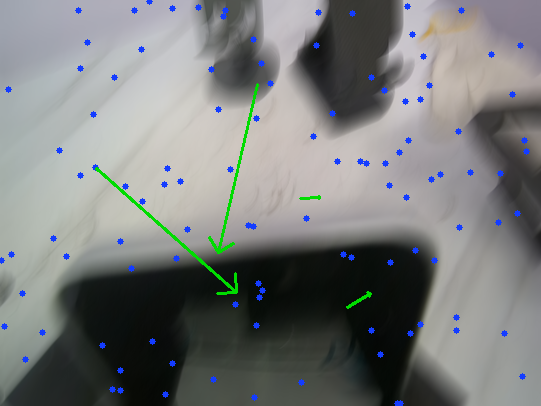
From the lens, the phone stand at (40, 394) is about 18.4 centimetres away.
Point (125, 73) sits 33.8 centimetres from the camera.
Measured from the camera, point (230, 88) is 31.0 centimetres away.
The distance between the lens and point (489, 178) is 23.0 centimetres.
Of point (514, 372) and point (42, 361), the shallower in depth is point (514, 372).
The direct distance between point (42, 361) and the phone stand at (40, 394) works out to 2.0 centimetres.
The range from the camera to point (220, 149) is 27.3 centimetres.
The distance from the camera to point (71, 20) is 35.9 centimetres.
